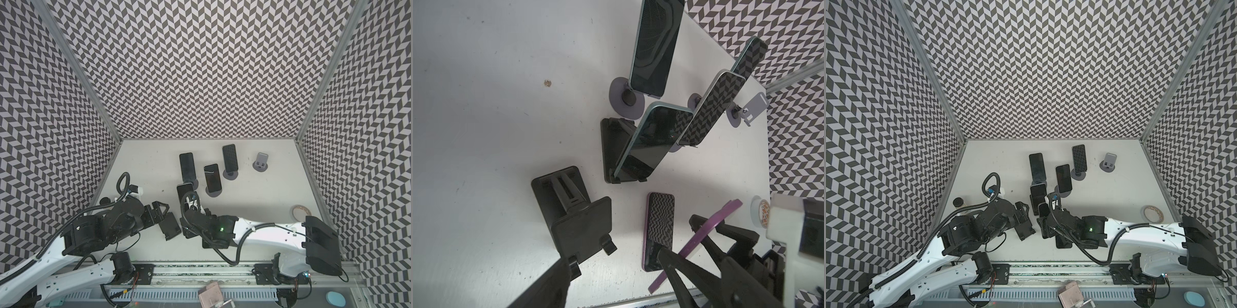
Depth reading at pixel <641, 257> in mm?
about 323 millimeters

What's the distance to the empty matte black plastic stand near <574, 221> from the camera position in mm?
about 191 millimeters

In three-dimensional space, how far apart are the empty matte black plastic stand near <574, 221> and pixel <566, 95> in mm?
about 215 millimeters

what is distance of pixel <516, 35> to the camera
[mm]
about 312 millimeters

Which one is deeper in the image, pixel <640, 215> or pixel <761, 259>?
pixel <640, 215>

